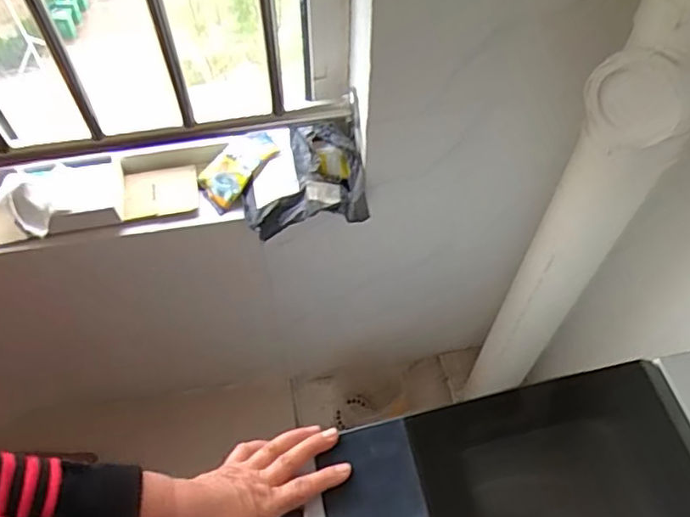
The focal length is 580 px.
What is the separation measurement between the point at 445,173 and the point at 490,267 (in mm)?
327

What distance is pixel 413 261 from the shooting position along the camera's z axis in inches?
46.72

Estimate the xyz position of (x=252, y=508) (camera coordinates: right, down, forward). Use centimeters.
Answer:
(-8.3, 22.3, 52.1)

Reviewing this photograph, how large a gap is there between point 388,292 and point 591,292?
1.371 feet

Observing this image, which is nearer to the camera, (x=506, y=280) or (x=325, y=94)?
(x=325, y=94)

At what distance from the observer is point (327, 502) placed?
1.773 feet

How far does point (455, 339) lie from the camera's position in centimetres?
152.7

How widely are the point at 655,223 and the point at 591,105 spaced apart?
362mm

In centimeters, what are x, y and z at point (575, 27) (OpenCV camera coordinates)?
(30.8, -30.9, 77.7)

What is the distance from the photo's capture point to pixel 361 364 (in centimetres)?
157.7

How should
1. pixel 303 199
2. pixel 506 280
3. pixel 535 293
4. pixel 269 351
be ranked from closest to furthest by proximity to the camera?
pixel 303 199 → pixel 535 293 → pixel 506 280 → pixel 269 351

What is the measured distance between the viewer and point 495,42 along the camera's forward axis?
30.07 inches

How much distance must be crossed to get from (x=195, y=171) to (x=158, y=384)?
741 millimetres

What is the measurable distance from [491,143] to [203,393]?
1.027m

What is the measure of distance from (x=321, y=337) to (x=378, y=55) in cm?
83.2

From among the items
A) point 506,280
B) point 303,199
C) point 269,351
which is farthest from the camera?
point 269,351

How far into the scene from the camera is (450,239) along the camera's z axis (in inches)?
44.88

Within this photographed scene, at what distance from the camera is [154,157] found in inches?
39.22

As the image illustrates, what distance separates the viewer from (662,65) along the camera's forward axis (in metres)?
0.595

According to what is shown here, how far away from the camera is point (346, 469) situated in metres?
0.548

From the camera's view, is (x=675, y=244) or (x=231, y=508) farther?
(x=675, y=244)

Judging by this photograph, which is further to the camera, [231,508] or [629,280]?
[629,280]

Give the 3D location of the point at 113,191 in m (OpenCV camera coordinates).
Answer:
(-0.379, -0.110, 0.942)
